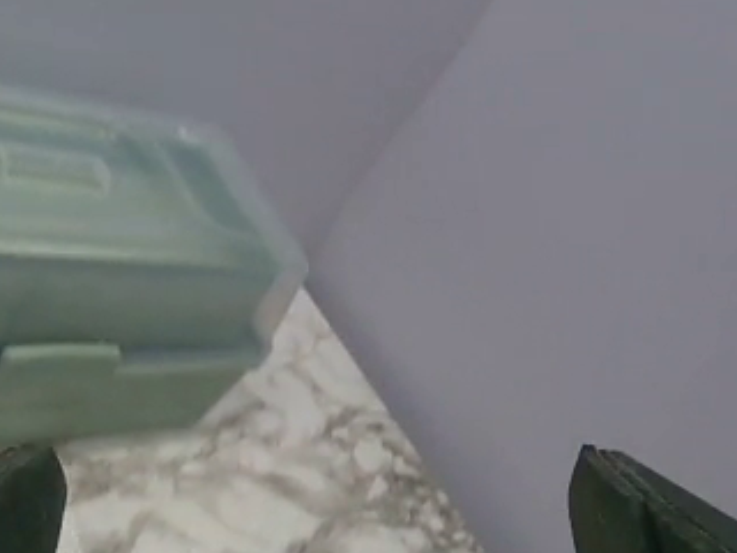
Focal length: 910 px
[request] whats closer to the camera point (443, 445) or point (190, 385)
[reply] Point (190, 385)
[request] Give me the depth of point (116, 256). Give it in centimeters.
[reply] ~62.1 centimeters
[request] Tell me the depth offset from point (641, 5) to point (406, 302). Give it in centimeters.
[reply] ~17.6 centimeters
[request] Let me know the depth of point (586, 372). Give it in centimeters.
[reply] ~91.2 centimeters
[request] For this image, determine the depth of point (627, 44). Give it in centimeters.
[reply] ~89.3 centimeters
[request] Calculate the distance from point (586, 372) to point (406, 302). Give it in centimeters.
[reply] ~24.0 centimeters
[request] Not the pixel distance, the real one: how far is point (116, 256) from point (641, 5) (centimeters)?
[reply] ~56.2 centimeters
